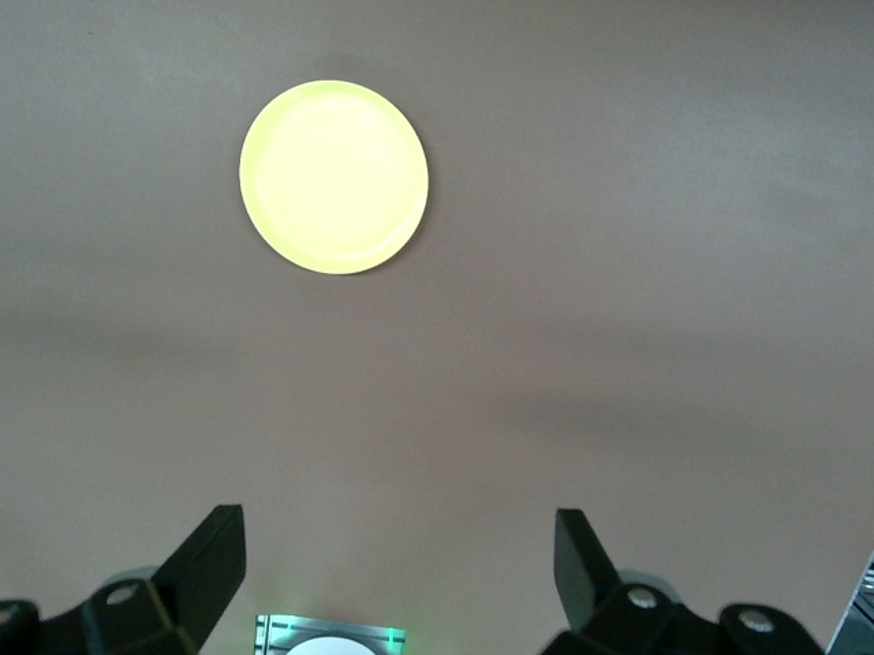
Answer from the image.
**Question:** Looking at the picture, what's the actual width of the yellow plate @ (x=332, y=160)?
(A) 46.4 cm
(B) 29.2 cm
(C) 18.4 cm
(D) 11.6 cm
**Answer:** C

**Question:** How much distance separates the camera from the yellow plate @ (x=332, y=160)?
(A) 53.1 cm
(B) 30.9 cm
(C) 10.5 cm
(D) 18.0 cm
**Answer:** A

